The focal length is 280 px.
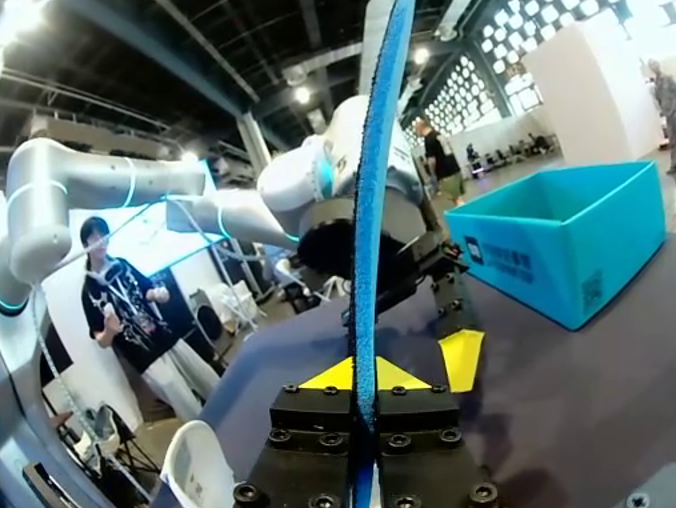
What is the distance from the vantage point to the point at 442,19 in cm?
459.8

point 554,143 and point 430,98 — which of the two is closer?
point 554,143

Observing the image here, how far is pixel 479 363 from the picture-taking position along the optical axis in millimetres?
302

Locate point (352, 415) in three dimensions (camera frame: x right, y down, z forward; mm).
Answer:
(3, 49, 76)

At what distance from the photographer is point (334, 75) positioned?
5.916m

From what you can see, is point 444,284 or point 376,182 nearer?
point 376,182

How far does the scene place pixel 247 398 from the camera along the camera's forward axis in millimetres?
480

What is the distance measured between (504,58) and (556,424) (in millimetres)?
7608

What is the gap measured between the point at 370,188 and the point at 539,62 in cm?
666.0

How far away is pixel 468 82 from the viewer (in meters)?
5.917

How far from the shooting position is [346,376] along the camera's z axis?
91 millimetres

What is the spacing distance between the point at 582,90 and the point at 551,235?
5.875m

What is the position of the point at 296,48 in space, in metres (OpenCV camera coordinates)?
(-1.014, -4.403, 4.839)

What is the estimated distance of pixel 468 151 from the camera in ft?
21.394

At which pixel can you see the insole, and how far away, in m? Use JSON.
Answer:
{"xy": [375, 167], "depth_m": 0.072}

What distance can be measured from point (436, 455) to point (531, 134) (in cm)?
730.8

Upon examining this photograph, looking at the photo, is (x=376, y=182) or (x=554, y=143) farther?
(x=554, y=143)

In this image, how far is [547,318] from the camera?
299mm
